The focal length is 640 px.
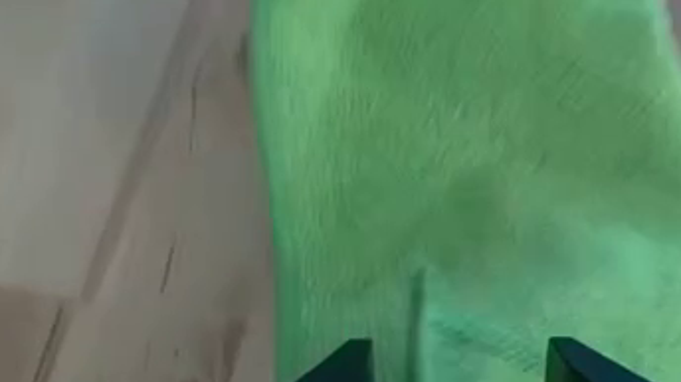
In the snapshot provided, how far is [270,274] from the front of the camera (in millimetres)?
192

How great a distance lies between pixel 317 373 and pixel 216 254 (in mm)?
113

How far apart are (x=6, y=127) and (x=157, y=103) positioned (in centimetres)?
4.6

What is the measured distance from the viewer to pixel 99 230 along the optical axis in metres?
0.198

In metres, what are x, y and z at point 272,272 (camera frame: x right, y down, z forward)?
(-0.020, 0.024, 0.192)

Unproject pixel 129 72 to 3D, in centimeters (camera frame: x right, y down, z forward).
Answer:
(-6.9, -3.9, 22.5)

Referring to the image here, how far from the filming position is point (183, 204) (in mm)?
202

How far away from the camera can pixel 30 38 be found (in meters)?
0.230

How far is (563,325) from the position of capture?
170mm

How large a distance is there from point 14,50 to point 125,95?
0.041 meters

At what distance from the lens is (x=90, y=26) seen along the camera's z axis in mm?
233

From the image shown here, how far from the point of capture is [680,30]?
0.784 feet

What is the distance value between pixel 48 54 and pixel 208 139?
6.3 centimetres

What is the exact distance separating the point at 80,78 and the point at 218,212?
0.068m

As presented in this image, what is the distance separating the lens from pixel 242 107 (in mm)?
219

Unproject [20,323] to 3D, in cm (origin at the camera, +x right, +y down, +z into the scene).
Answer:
(-8.9, 3.7, 18.4)

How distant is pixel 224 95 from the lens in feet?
0.725

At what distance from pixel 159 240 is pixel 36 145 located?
0.169 feet
